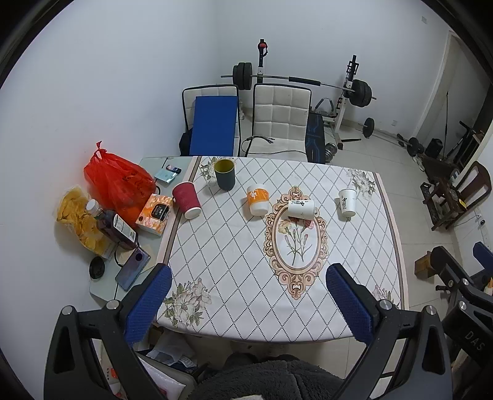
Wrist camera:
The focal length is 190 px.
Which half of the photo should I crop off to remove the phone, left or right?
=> Left
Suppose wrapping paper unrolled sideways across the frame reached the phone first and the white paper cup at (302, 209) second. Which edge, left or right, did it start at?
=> Left
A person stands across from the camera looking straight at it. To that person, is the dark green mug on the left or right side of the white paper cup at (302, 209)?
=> Right
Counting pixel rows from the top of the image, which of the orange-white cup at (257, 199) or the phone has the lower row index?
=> The orange-white cup
